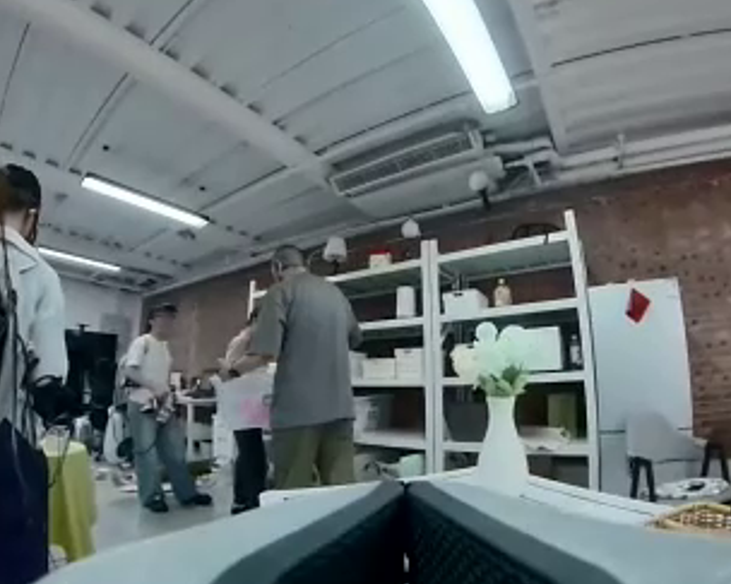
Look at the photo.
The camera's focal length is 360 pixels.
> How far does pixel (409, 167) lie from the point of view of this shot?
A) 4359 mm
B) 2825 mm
B)
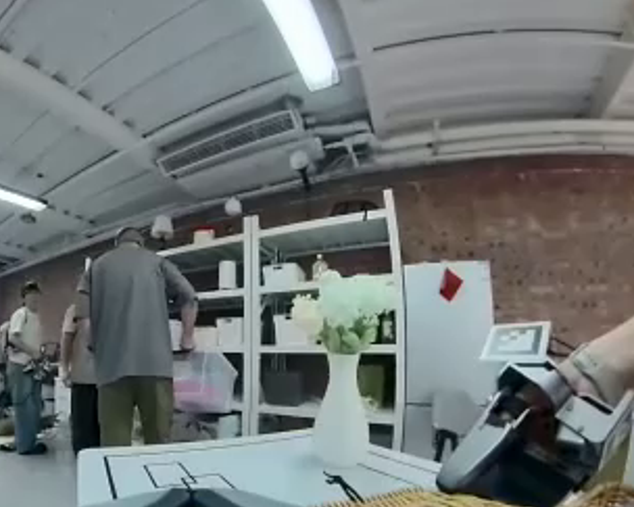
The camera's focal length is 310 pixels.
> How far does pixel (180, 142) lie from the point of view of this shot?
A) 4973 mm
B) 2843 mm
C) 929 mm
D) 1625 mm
B)
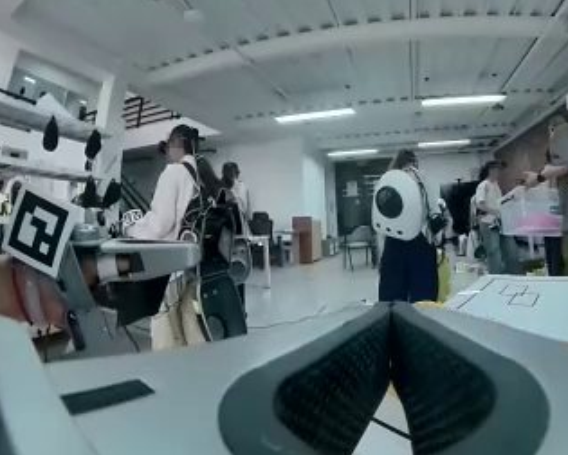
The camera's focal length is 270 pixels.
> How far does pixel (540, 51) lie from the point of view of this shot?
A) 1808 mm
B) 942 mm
A)
